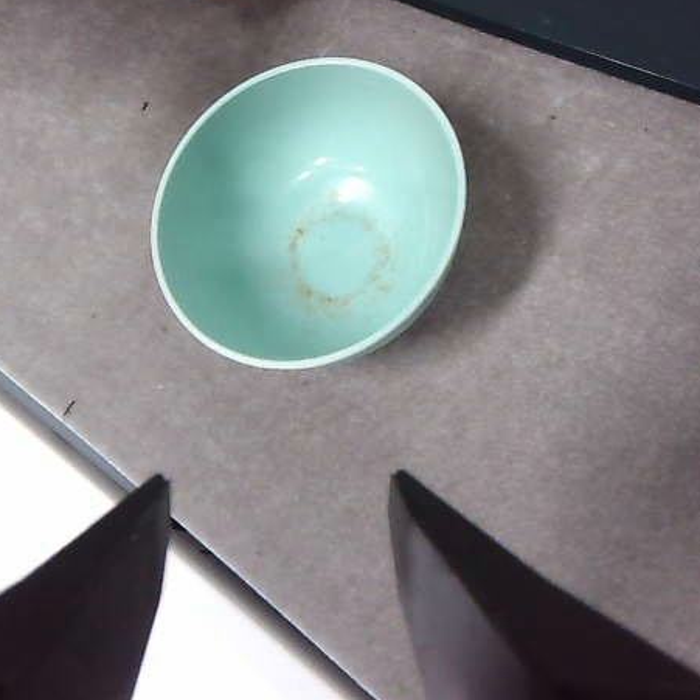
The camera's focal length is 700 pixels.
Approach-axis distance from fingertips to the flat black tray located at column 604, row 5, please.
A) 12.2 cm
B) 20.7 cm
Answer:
B
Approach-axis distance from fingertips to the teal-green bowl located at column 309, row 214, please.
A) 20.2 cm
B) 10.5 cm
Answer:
A
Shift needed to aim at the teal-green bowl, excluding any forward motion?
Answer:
Right 1.4 cm and up 0.7 cm
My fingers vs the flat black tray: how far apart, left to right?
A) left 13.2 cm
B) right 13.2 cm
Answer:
B
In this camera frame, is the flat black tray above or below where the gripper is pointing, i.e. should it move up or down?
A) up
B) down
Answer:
A
